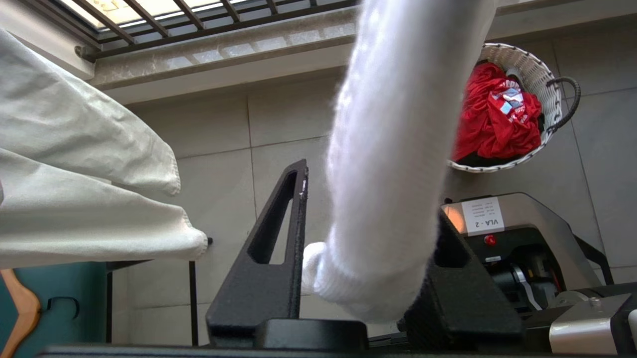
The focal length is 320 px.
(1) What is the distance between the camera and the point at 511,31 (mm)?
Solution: 1112
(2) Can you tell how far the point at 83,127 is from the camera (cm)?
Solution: 56.5
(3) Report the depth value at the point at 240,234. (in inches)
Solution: 48.9
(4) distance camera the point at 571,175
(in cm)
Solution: 116.1
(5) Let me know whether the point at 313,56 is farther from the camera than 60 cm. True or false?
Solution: True
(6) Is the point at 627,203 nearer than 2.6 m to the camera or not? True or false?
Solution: True
